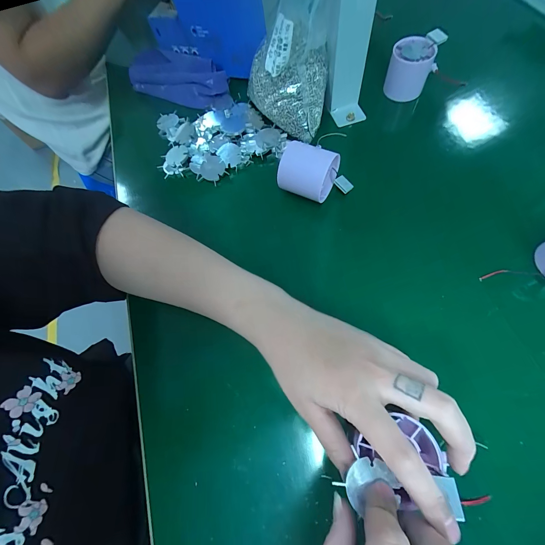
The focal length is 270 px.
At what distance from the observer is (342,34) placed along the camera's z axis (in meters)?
0.29

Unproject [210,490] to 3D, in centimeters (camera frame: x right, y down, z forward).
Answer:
(-5.2, 18.2, 22.7)

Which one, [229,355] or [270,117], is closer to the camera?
[229,355]

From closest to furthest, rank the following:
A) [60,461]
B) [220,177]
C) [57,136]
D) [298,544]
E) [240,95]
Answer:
1. [298,544]
2. [60,461]
3. [220,177]
4. [240,95]
5. [57,136]

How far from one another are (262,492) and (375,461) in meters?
0.11

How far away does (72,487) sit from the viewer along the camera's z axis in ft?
0.77

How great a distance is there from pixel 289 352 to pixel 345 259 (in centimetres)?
52.6

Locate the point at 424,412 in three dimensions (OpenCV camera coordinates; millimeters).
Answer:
(94, 86, 168)

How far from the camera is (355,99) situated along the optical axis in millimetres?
373

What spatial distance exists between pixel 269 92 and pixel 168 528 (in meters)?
0.44

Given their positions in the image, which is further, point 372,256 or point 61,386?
point 372,256

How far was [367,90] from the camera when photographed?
37.1 centimetres

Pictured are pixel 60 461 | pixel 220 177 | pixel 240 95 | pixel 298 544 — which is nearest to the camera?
pixel 298 544

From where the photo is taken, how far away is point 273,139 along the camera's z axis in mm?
357

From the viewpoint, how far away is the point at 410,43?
1.240 feet

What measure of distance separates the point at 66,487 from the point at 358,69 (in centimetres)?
52.6

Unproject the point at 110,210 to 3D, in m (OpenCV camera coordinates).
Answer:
(-0.153, -0.059, 0.257)

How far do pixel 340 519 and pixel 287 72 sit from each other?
0.41m

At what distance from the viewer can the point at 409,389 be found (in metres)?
0.17

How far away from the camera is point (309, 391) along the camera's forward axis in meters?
0.19

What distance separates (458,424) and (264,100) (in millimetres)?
379

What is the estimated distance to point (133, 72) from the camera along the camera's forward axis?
0.43 metres

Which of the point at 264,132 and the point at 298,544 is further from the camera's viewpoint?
the point at 264,132
